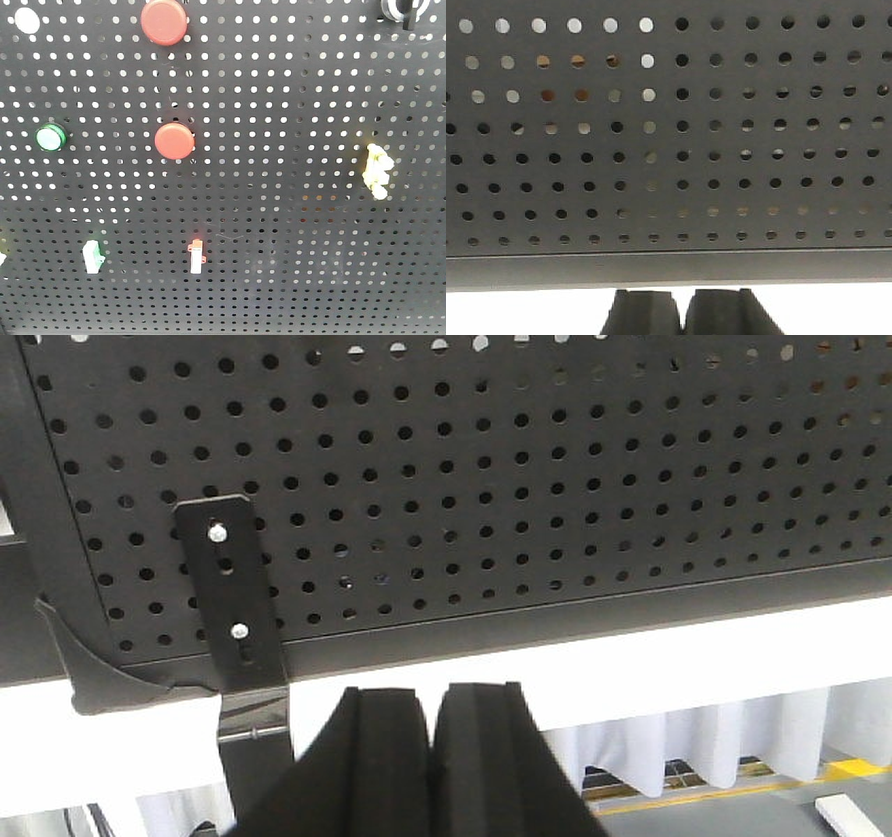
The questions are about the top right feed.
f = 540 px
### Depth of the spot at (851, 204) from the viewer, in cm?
About 28.5 cm.

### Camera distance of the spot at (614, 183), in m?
About 0.280 m.

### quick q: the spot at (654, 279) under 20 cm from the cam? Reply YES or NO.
NO.

